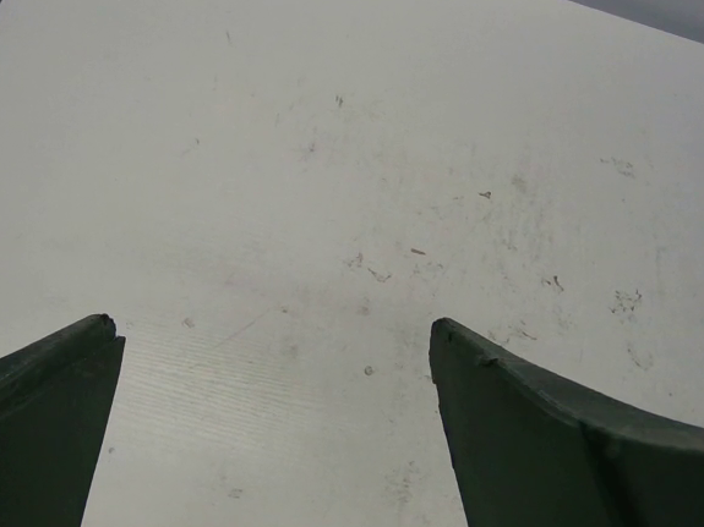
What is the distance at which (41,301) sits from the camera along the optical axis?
346 mm

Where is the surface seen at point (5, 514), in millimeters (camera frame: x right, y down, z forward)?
(-60, 44, 84)

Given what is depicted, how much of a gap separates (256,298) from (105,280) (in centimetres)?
11.0

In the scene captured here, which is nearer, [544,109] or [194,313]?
[194,313]

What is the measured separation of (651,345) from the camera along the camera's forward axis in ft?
1.566

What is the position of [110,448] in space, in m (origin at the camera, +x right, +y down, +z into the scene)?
(-0.157, 0.121, 0.328)

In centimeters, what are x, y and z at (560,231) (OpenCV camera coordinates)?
(18.3, -2.8, 49.4)

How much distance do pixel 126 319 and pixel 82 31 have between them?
26.1 centimetres

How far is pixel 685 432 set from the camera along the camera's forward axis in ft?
0.255

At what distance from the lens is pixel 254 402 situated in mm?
364

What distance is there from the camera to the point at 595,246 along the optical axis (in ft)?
1.639

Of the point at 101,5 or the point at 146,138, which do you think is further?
the point at 101,5

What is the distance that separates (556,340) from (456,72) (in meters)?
0.268

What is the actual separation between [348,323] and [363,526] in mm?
141

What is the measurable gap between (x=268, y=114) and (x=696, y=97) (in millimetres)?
470

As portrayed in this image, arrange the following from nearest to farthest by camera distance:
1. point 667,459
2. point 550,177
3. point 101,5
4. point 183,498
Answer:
point 667,459
point 183,498
point 101,5
point 550,177

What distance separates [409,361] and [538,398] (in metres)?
0.322

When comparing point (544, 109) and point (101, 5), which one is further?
point (544, 109)

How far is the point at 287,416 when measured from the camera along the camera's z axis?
368 millimetres

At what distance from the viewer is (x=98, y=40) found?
0.432m

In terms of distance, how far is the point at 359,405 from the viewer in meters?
0.386

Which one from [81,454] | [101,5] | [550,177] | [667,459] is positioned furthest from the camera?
[550,177]

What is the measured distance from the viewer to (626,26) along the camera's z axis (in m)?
0.626
